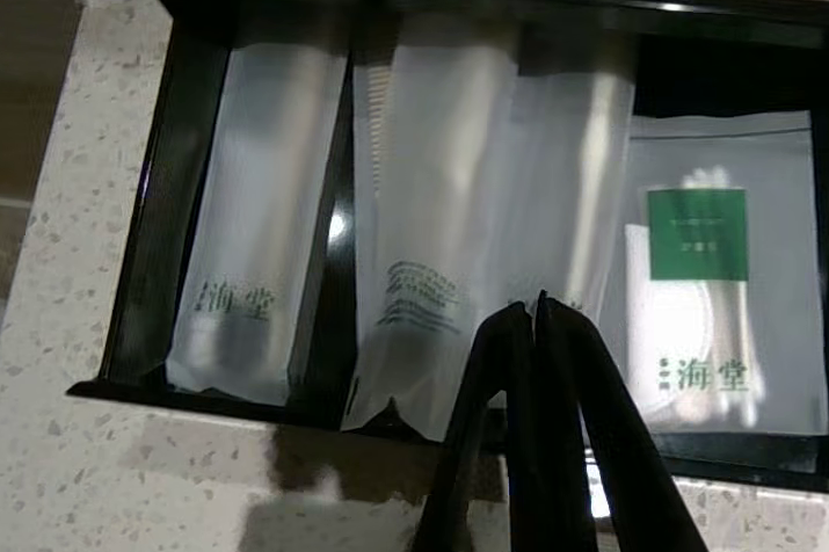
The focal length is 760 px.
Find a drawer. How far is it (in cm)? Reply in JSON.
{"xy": [741, 52], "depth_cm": 20.8}
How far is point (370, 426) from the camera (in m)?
0.188
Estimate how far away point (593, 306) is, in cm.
21.4
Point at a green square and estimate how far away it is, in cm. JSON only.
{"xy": [695, 215], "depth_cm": 22.2}
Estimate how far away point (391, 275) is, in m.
0.208
